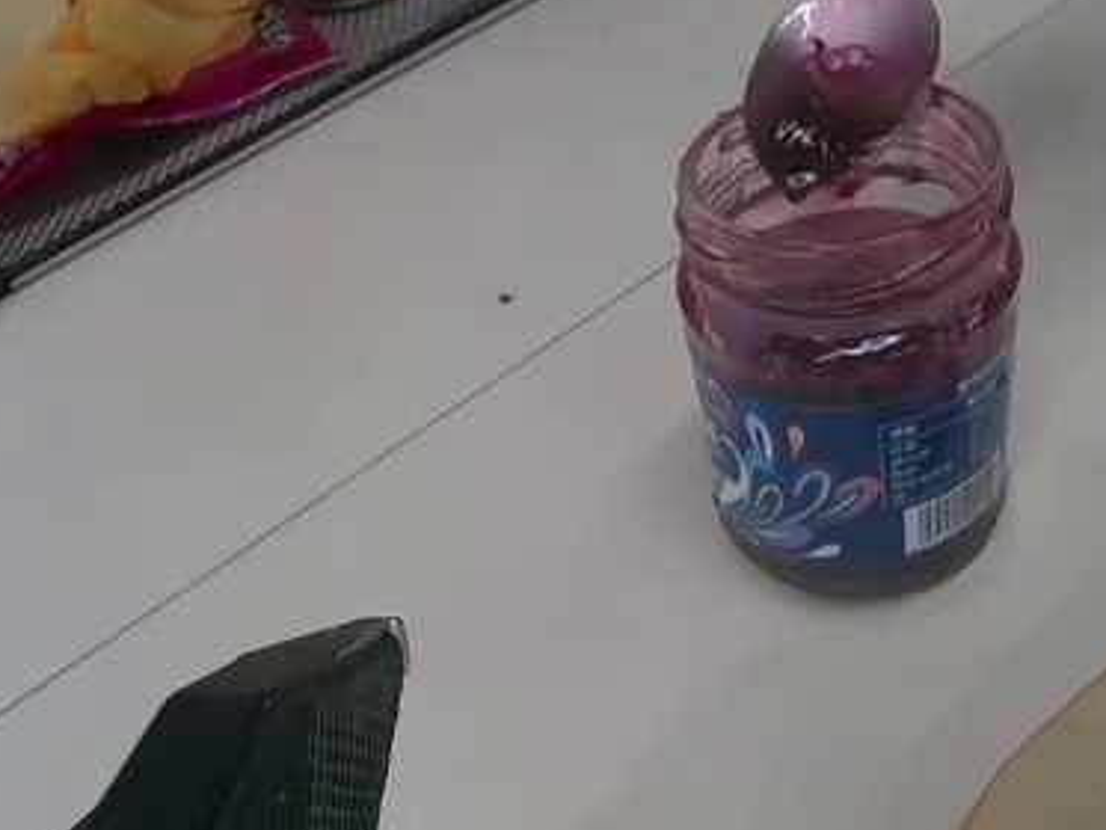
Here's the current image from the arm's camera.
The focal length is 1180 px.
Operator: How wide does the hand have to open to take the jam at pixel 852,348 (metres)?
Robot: Something like 0.05 m.
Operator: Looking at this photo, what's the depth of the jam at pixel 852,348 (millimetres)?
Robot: Its depth is about 175 mm.
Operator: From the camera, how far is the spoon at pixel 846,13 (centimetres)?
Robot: About 17 cm.
